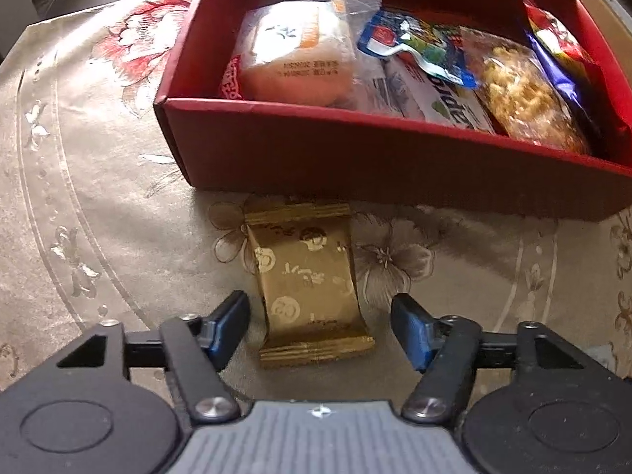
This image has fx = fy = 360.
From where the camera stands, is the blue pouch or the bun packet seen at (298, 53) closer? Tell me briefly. I'd say the bun packet.
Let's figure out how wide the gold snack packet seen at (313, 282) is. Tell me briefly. About 1.6 inches, judging by the image.
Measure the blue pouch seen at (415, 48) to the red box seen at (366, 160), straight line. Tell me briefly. Around 3.2 inches.
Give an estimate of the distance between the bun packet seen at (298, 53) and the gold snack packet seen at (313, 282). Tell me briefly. I get 3.8 inches.
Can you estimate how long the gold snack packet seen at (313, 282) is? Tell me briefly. around 2.9 inches
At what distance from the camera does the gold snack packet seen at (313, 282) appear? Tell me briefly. About 6.1 inches.
